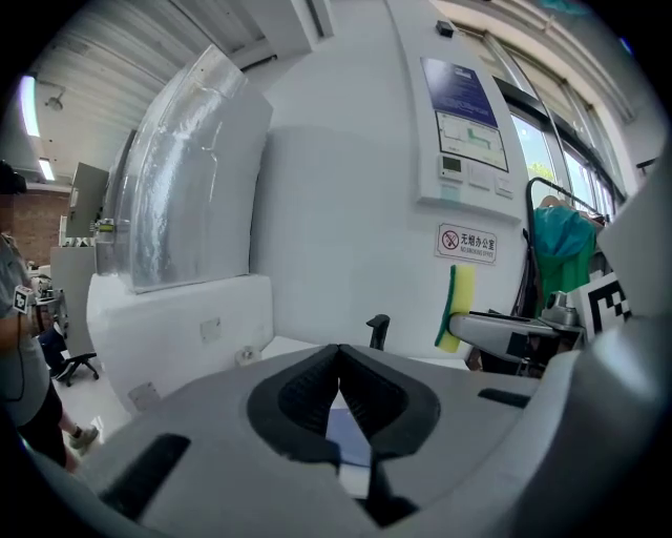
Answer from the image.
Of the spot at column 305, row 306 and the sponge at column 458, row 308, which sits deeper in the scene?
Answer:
spot at column 305, row 306
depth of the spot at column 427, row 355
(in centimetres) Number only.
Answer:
49.0
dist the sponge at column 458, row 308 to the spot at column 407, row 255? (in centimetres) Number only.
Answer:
39.3
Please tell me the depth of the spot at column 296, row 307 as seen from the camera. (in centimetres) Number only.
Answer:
57.3
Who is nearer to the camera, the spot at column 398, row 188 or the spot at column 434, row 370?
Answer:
spot at column 434, row 370
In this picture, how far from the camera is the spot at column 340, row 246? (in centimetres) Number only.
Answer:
53.6
